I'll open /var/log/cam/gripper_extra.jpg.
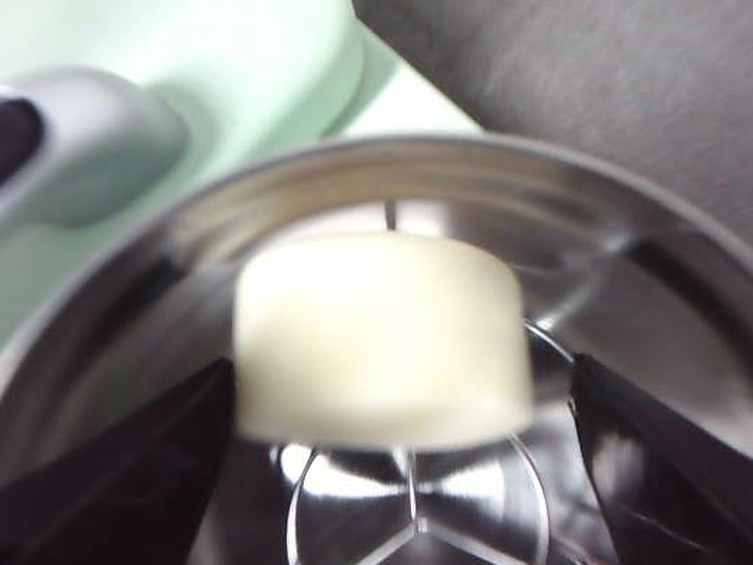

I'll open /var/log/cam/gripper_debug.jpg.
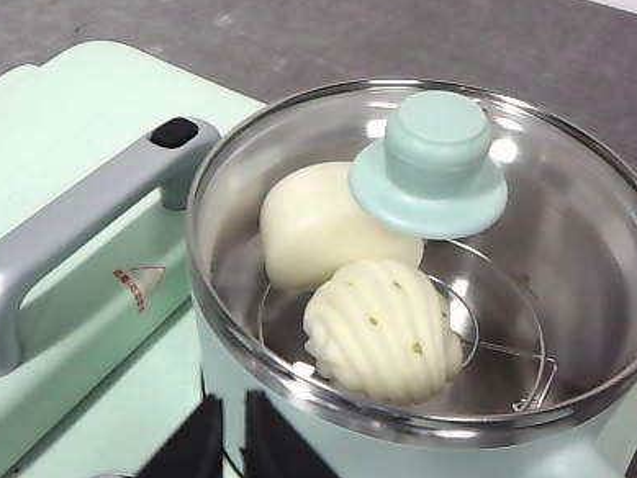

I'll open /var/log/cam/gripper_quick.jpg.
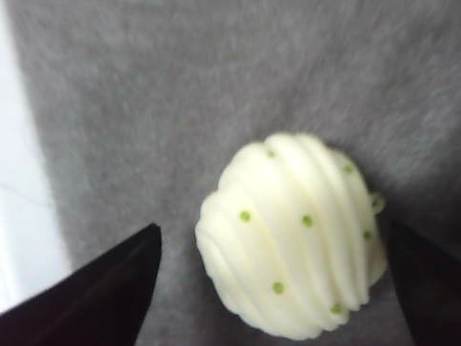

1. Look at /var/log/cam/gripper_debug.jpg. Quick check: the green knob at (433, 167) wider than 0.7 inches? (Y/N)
Y
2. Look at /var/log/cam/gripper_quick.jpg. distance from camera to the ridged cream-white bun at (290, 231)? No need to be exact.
4 inches.
